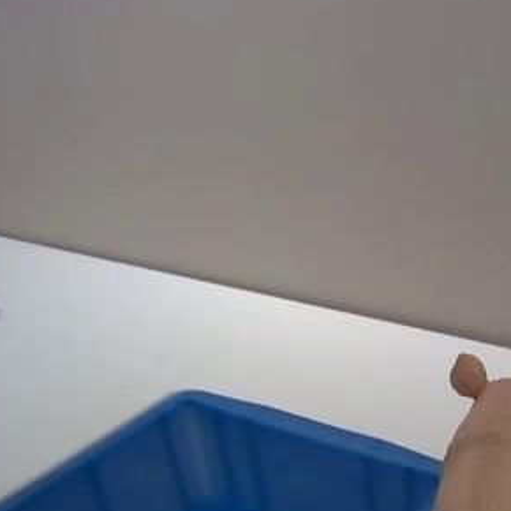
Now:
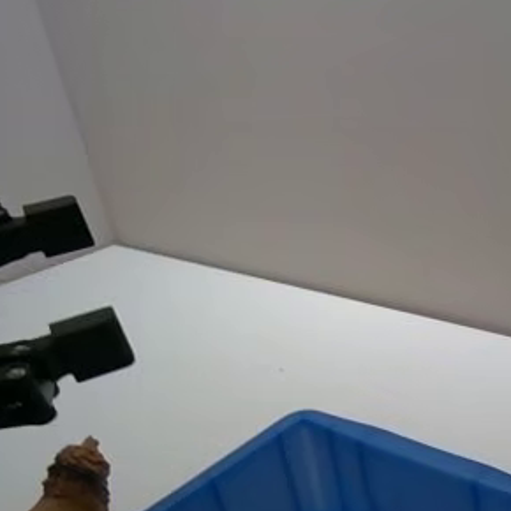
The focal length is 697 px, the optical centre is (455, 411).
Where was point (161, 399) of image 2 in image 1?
[27, 389]
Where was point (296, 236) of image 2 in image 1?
[176, 223]
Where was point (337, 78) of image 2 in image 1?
[217, 57]
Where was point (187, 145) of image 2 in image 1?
[53, 123]
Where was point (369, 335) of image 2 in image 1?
[255, 323]
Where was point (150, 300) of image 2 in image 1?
[13, 288]
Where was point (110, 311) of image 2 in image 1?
out of view
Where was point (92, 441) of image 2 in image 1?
out of view
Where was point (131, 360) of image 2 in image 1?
out of view
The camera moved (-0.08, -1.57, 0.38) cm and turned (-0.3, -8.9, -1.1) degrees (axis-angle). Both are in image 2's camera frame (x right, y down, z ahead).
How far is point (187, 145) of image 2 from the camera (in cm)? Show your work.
Match in image 1: (53, 123)
Lens distortion: too large to triangulate
Estimated depth ~ 75.0 cm
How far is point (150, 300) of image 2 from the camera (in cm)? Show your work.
Match in image 1: (13, 288)
Lens distortion: too large to triangulate
Estimated depth ~ 74.3 cm
